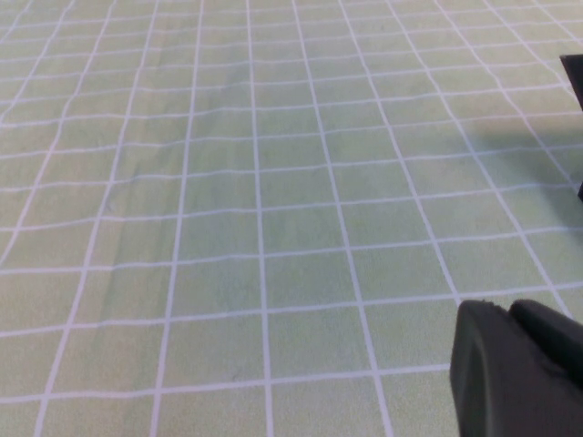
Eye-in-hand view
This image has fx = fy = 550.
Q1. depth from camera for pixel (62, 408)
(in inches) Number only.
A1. 9.6

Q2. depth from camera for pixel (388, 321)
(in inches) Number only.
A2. 10.7

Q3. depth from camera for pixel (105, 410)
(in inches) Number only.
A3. 9.5

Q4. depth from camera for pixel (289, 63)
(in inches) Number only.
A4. 18.9

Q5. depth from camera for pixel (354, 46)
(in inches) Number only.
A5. 19.7

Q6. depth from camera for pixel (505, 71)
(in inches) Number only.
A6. 17.9

